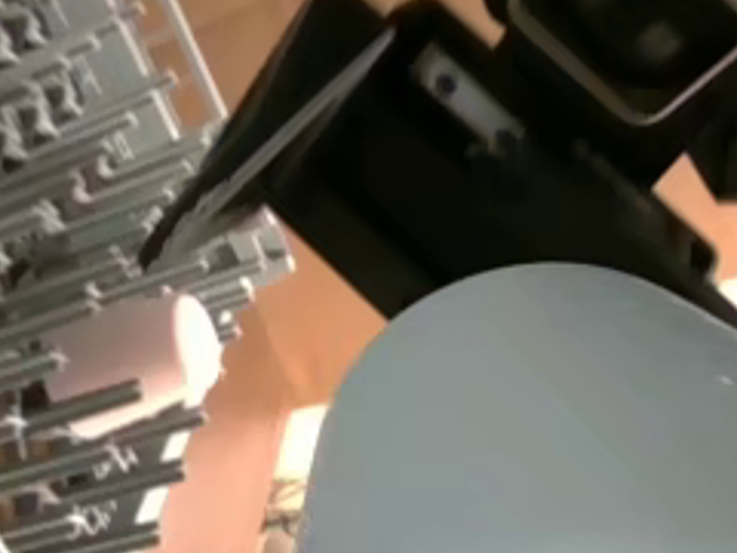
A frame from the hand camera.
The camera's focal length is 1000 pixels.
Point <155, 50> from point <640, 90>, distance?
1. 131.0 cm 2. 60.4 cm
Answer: 2
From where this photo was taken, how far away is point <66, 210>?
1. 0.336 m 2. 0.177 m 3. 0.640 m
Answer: 3
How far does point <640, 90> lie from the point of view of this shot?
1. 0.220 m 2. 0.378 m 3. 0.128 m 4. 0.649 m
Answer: 1
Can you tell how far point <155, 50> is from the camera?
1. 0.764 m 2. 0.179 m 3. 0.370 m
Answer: 1
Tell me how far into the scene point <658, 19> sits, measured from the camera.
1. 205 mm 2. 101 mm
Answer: 1
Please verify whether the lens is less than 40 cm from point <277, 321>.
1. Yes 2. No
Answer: 2
